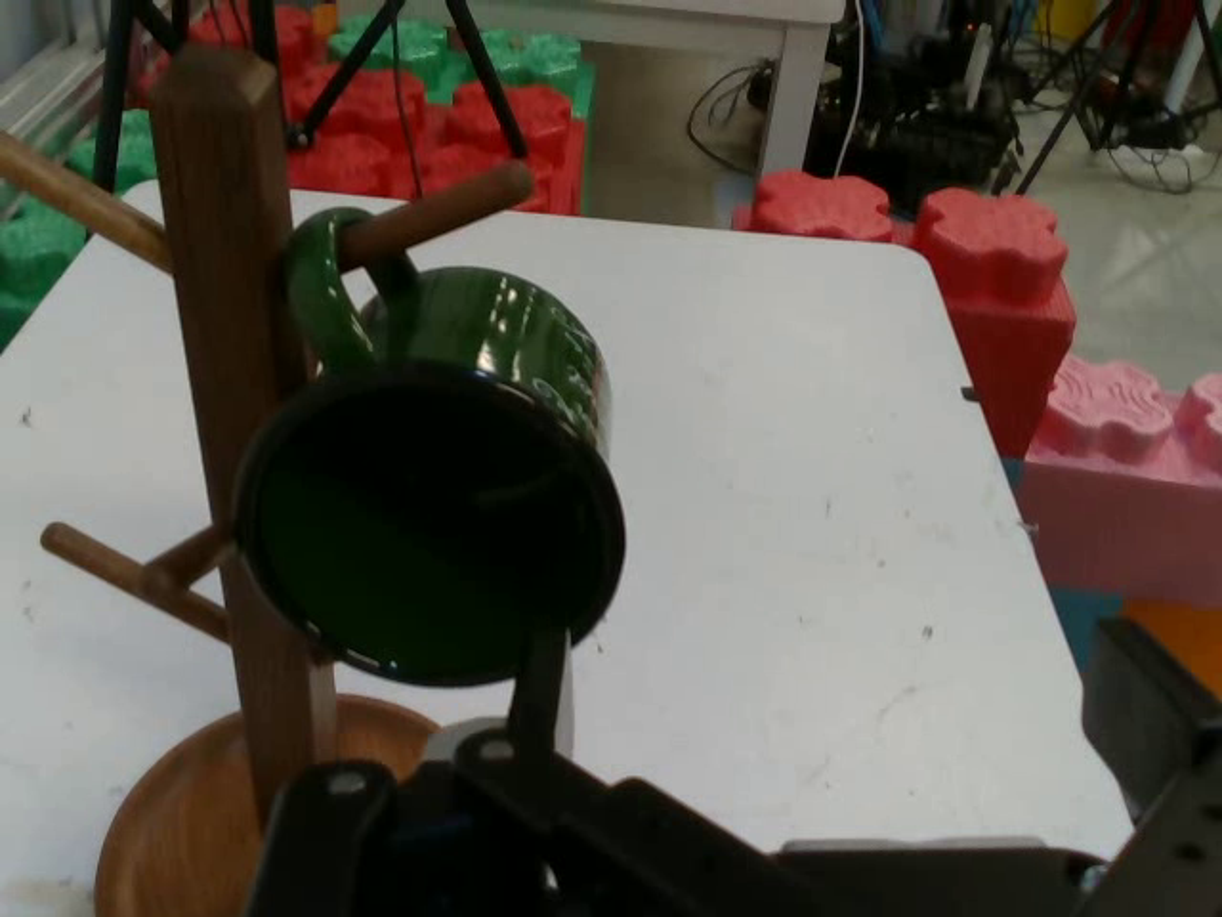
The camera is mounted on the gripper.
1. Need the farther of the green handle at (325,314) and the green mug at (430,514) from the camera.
The green mug
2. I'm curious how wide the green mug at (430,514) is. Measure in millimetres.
79 mm
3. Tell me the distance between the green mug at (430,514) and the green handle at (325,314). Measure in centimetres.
9.3 cm
